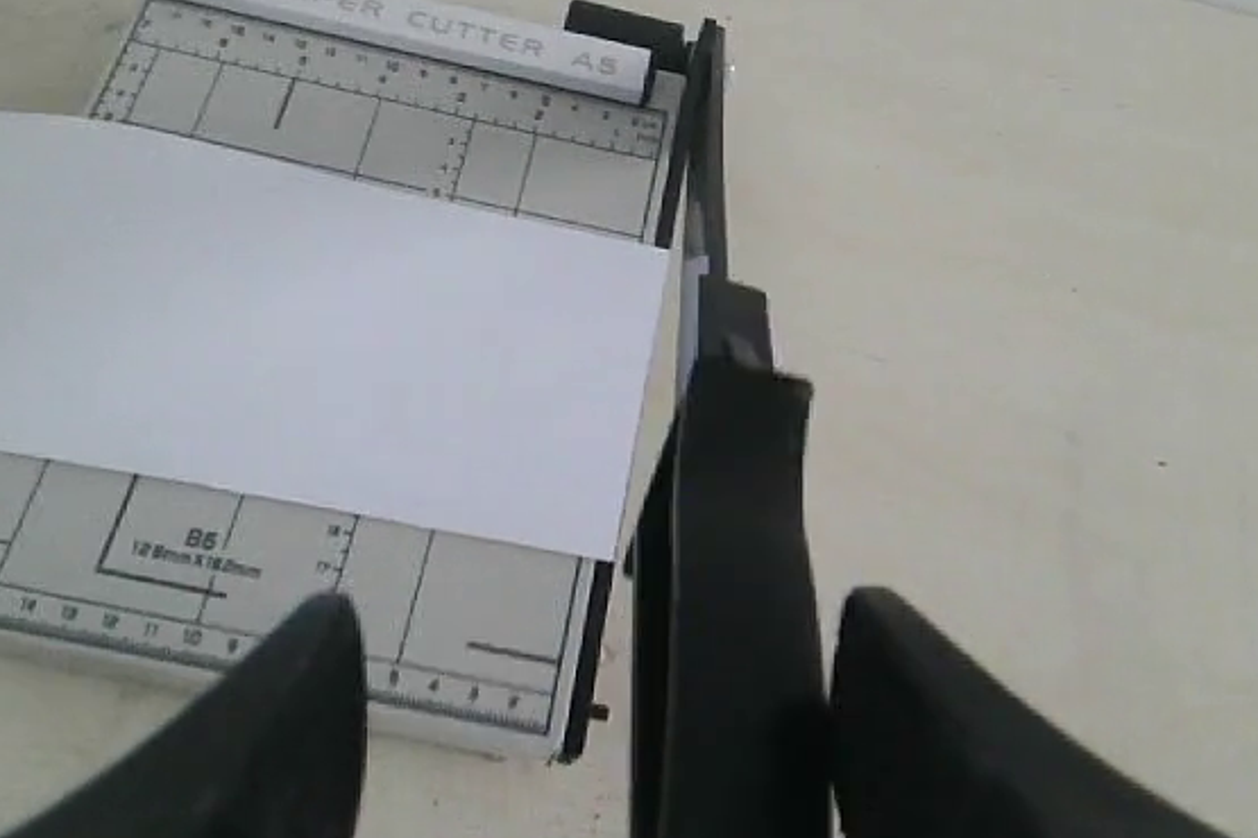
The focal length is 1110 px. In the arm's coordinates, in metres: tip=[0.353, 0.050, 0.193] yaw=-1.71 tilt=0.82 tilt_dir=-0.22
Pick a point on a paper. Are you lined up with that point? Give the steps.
Paper: at (132, 300)
Spot straight below the gripper: (516, 820)
Error right in the image ~ -0.116 m
Error up in the image ~ 0.132 m
Image right, in the arm's axes = (cos(yaw), sin(yaw)) = (cos(-1.71), sin(-1.71)) = (-0.139, -0.990)
Image up, in the arm's axes = (-sin(yaw), cos(yaw)) = (0.990, -0.139)
Move = error right * image right + error up * image up = -0.116 * (-0.139, -0.990) + 0.132 * (0.990, -0.139) = (0.147, 0.096) m
Target = tip + move = (0.353, 0.050) + (0.147, 0.096) = (0.500, 0.146) m
Length of the move = sqrt(0.147**2 + 0.096**2) = 0.176 m
Lined up (within 0.02 m)? 0.176 >= 0.02, so no
